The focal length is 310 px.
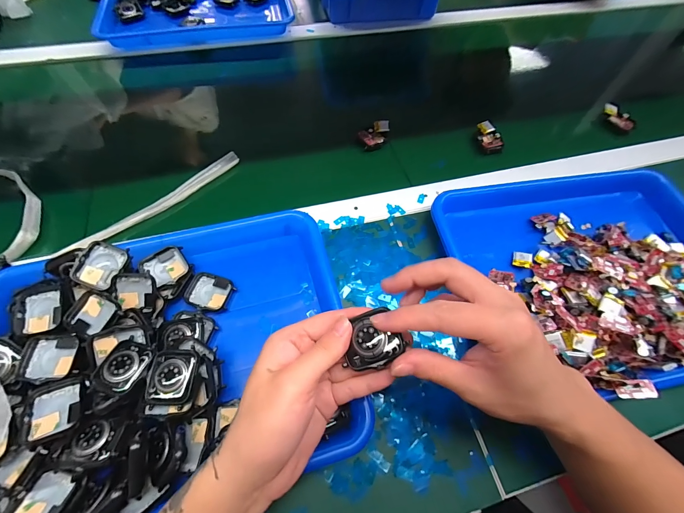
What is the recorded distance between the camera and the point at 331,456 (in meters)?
0.25

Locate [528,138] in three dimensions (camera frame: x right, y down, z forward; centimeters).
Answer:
(72.4, -45.7, 118.9)

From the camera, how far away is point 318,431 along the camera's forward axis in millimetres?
224

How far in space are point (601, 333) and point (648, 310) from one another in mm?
52

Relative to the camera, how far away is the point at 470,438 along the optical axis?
285 mm

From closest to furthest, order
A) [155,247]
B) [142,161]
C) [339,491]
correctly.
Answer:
1. [339,491]
2. [155,247]
3. [142,161]

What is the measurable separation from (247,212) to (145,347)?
229mm

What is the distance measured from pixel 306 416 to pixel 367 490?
0.447 feet

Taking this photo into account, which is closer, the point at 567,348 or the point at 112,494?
the point at 112,494

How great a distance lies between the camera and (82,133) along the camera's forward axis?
28.03 inches

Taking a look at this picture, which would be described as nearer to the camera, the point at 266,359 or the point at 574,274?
the point at 266,359

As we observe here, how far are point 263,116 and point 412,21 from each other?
2.160ft

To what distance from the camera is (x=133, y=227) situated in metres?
0.37

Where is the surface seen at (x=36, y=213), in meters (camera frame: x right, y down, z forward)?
(-0.355, -0.050, 0.355)

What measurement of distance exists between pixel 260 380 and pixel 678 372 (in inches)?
15.13

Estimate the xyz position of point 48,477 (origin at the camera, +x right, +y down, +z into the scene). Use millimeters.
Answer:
(-228, 171, 238)

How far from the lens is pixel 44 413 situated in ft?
0.79

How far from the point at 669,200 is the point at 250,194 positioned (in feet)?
1.82

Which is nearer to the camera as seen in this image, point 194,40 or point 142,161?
point 194,40

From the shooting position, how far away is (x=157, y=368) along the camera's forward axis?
9.93 inches

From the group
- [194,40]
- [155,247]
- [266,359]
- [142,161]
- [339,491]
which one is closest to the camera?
[266,359]

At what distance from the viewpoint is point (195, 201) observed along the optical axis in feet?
1.32

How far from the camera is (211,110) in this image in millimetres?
1008
